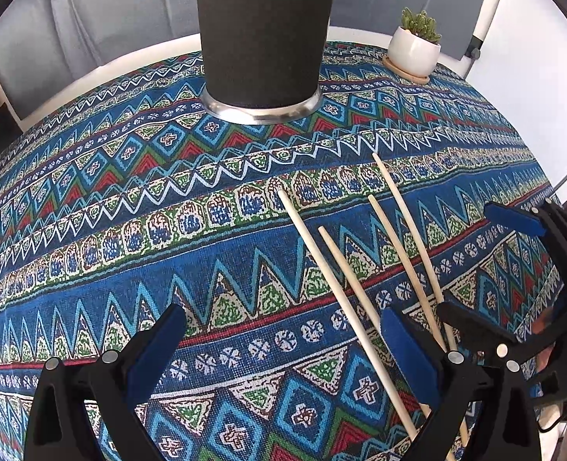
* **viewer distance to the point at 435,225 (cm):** 15.1
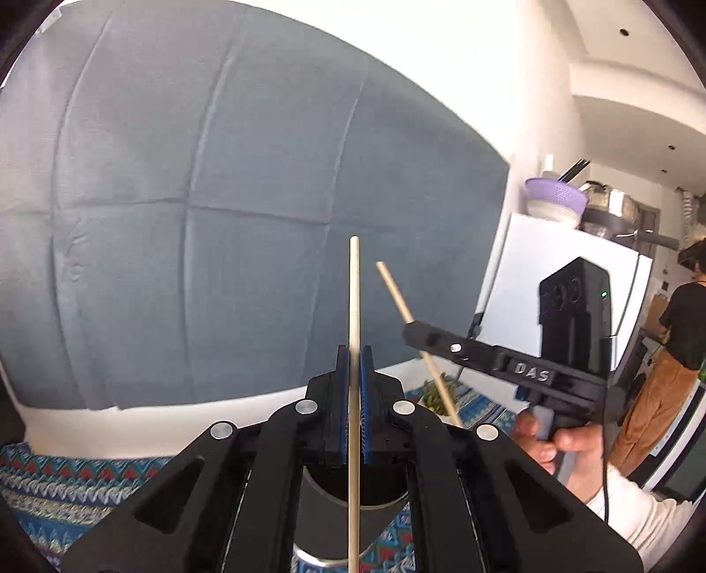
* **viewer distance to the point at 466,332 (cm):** 82.9
